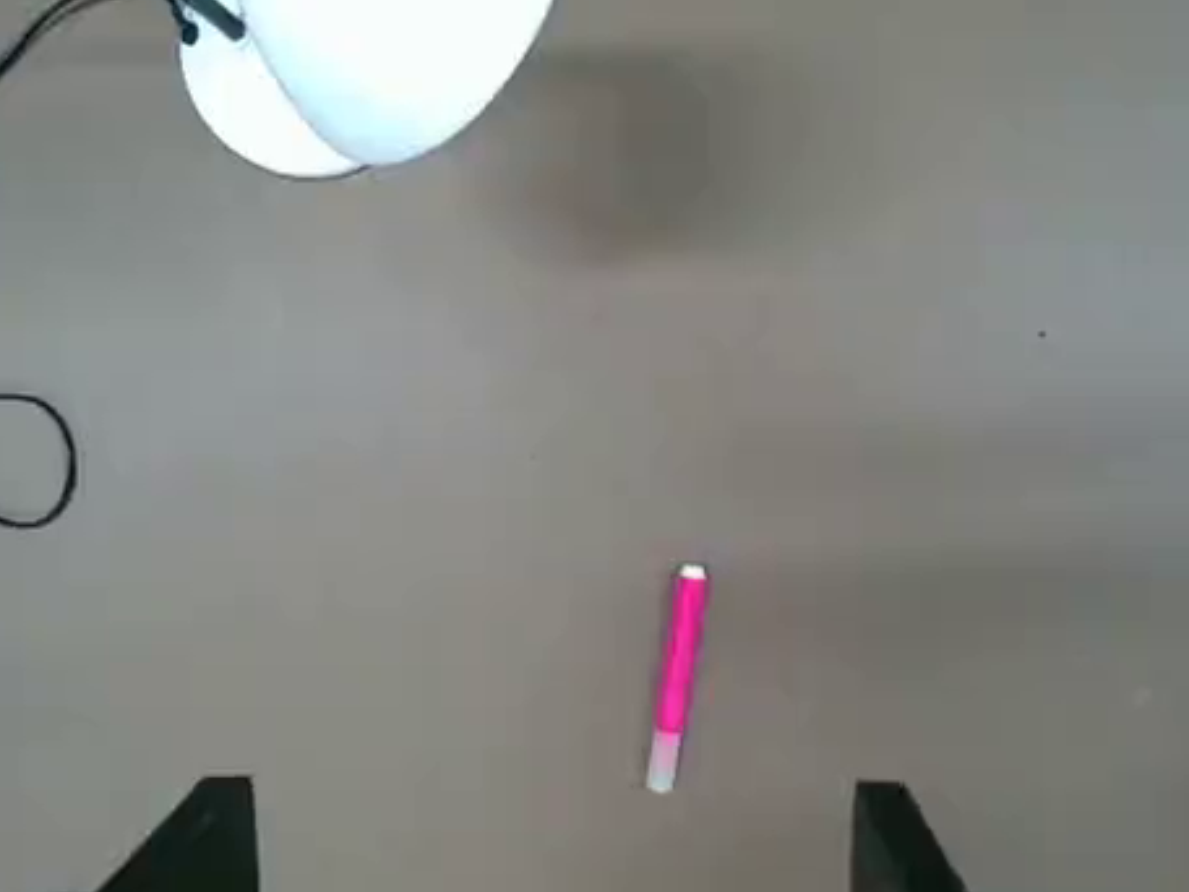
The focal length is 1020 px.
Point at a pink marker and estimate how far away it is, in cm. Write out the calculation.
Position in the image: (676, 676)
Opposite edges: (661, 792), (694, 565)
Size in the image = sqrt((694 - 661)^2 + (792 - 565)^2) = 229 px
True size ≈ 13.4 cm
Depth = focal length * true size / size in the image = 1020 * 13.4 / 229 = 59.7 cm
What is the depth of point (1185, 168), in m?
0.574
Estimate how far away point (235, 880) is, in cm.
13.3
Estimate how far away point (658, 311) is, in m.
0.576
